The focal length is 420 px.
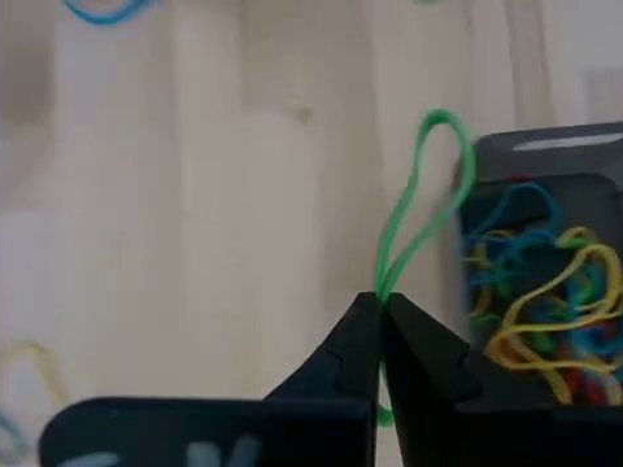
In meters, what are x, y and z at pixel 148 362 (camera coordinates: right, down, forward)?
(-0.113, 0.090, 0.294)

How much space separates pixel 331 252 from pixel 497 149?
0.124m

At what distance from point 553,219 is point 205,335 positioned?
0.239 m

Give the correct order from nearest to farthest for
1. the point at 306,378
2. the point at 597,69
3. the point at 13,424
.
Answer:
the point at 306,378
the point at 597,69
the point at 13,424

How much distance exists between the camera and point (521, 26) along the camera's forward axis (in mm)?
283

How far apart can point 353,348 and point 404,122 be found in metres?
0.242

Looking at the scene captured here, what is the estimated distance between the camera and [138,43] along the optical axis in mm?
311

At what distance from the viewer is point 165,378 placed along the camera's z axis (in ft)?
0.958

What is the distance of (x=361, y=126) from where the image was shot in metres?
0.290

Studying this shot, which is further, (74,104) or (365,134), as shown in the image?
(74,104)

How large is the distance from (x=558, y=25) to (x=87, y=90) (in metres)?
0.337

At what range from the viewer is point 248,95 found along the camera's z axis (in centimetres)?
30.0

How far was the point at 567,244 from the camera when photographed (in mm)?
249

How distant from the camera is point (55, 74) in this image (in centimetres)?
31.6

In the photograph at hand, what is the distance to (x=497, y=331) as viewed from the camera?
25.1 cm

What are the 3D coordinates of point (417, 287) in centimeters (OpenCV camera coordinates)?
(7.1, 3.6, 27.8)

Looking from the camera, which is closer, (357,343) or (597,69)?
(357,343)

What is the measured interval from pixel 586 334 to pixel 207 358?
9.42 inches

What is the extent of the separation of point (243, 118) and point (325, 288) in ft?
0.434

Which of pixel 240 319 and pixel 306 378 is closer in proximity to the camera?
pixel 306 378

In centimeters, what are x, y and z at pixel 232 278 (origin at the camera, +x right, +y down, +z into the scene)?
(-5.4, 3.1, 29.2)

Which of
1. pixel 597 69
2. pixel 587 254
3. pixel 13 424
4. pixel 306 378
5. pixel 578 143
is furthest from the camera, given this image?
pixel 13 424

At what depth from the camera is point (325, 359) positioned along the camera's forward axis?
6.8 centimetres
